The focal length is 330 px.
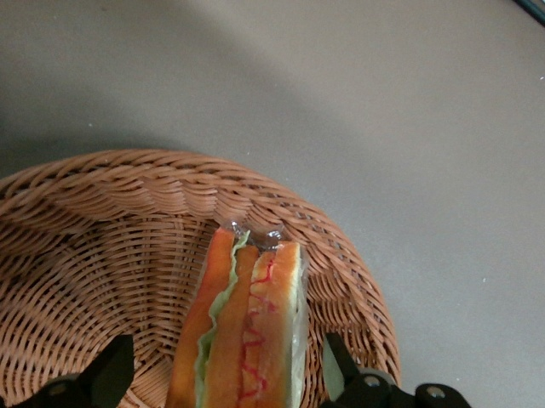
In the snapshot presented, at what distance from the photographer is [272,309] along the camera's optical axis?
0.147 metres

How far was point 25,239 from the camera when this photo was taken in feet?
0.579

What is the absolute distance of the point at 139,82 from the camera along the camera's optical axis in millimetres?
215

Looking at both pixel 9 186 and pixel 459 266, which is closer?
pixel 9 186

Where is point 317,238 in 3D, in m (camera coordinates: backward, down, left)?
(-0.190, 0.017, -0.024)

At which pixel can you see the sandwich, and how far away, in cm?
(247,331), 13.8 cm

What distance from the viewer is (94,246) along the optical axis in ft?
0.651

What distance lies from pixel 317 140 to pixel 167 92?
0.109 m

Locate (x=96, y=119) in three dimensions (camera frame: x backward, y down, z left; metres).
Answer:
(-0.211, -0.057, 0.114)

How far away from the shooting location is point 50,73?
0.669ft

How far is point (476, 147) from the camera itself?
272 mm

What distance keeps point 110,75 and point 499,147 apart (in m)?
0.304

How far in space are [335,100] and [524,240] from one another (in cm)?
20.9

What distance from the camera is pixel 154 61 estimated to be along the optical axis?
0.709 feet

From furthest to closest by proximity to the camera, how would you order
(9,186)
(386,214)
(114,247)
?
(386,214)
(114,247)
(9,186)

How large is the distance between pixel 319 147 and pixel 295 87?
0.047 metres

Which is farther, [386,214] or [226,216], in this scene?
[386,214]

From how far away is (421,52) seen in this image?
256mm
